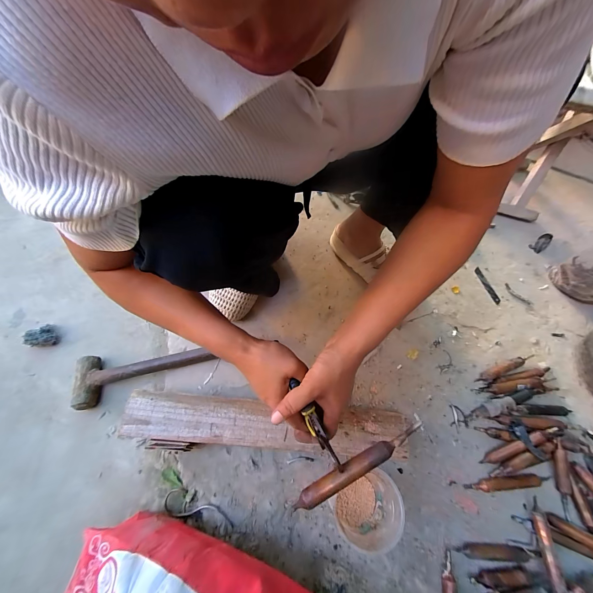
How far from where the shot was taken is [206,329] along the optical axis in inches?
12.76

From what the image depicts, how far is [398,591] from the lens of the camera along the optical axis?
15.59 inches

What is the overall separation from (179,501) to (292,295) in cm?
42.9

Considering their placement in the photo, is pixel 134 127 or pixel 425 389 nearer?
pixel 134 127

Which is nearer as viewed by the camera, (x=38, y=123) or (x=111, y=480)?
(x=38, y=123)

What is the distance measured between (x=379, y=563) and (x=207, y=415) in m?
0.348

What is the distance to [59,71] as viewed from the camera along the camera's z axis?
12.4 cm

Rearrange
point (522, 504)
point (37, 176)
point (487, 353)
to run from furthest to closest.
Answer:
point (487, 353)
point (522, 504)
point (37, 176)

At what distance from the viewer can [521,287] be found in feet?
2.124

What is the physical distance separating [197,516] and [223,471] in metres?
0.076

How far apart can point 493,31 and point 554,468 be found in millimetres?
638

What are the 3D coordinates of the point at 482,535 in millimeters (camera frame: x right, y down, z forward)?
(300, 385, 432)

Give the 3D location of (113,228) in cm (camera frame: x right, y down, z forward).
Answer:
(-14.3, -5.3, 20.9)

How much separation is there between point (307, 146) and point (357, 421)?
0.416m

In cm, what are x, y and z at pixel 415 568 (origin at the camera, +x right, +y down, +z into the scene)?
(18.2, 41.6, 41.1)

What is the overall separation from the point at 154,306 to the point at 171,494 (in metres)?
0.356

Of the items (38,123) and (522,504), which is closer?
(38,123)

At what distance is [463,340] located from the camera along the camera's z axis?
585mm

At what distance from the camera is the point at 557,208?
0.768 m

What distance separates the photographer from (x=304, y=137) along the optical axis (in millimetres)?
228

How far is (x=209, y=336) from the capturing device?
1.065 ft

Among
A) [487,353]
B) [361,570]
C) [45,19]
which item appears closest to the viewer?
[45,19]

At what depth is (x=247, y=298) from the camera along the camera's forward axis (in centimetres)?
56.7
